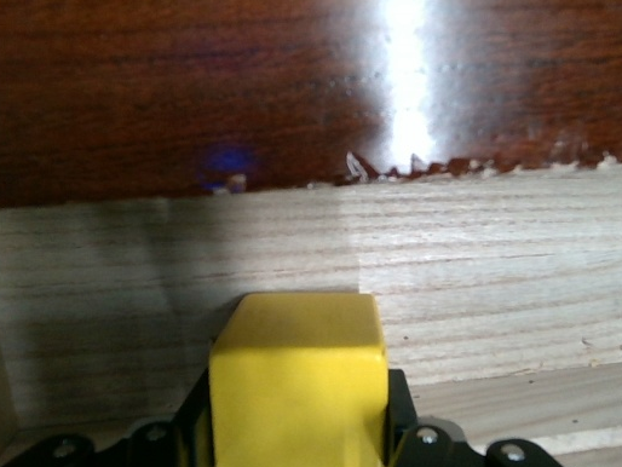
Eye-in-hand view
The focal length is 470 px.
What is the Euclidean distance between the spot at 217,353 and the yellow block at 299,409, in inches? Approximately 1.1 in.
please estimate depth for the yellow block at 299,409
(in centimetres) Approximately 13.0 cm.
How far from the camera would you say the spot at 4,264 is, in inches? Approximately 6.6 in.
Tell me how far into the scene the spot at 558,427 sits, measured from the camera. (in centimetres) Approximately 16.8 cm.
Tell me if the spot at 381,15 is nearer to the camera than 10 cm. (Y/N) Y.
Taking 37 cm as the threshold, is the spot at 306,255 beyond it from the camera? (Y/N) N.
